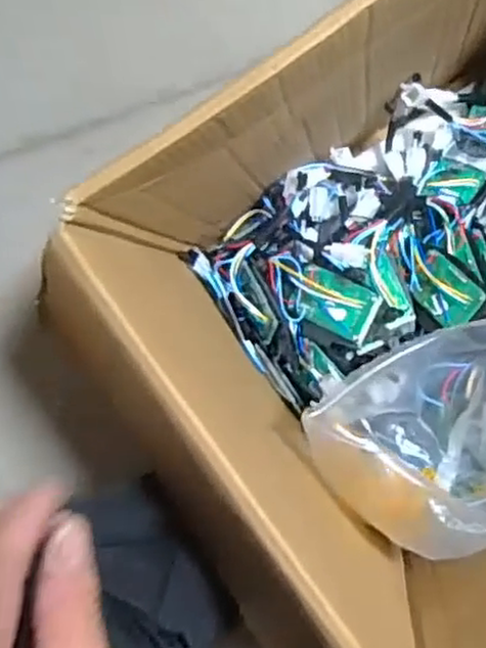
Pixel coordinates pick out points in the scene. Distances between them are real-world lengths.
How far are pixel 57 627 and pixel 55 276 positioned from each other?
0.900 ft

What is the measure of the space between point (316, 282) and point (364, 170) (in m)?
0.144

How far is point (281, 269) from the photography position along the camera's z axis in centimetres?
70.6

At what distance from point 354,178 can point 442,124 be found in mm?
108

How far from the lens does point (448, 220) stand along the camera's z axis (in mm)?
700

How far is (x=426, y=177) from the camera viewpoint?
72.6 centimetres

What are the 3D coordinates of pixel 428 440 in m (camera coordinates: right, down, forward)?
(0.181, 0.112, 0.695)

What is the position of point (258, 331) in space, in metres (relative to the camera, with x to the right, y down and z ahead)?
(0.019, 0.007, 0.730)

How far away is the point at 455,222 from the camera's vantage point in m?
0.699

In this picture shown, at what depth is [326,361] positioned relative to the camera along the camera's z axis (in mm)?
703

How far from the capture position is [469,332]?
63.9 cm

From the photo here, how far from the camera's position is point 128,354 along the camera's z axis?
1.513 feet

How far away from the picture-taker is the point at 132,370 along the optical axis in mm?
464

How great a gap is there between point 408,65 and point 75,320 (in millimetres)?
376

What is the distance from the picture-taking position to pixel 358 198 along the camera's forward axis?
28.60 inches

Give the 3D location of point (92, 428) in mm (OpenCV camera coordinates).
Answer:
(-170, 122, 897)
